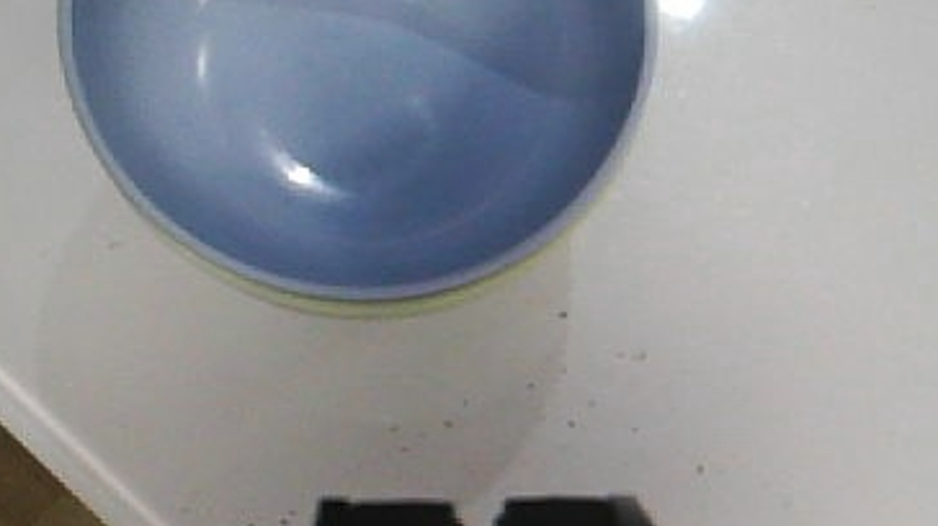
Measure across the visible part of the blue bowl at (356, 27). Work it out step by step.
Physical size ≈ 13.4 cm
Edges: (60, 21), (648, 21)
Size in pixels = 648 − 60 = 588 px
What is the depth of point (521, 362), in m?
0.335
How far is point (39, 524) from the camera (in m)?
0.985
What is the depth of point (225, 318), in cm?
33.8
